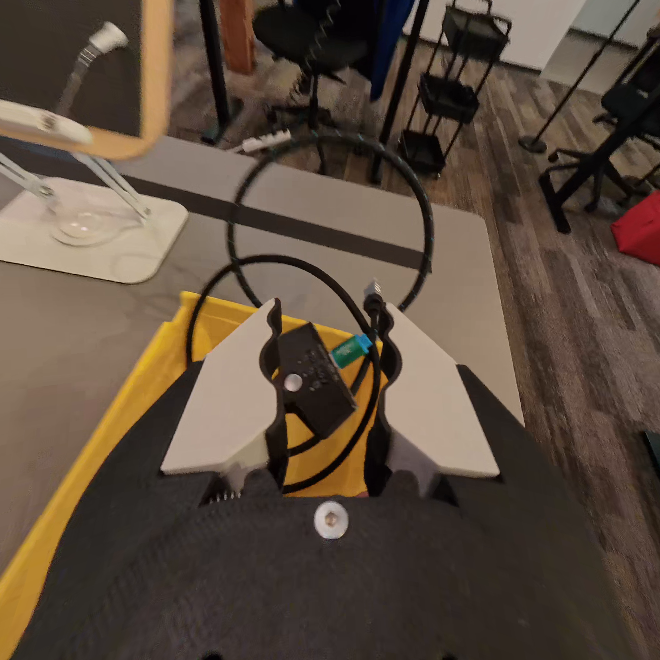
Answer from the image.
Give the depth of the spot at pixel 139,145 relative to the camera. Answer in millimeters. 251 millimeters.
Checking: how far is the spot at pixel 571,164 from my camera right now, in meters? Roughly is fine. 2.01 meters.
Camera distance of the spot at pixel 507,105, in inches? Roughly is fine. 108 inches.
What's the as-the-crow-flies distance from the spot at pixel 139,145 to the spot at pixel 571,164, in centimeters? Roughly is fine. 280 centimeters.
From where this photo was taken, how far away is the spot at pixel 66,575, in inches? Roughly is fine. 2 inches.
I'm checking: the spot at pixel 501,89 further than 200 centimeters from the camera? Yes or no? Yes.
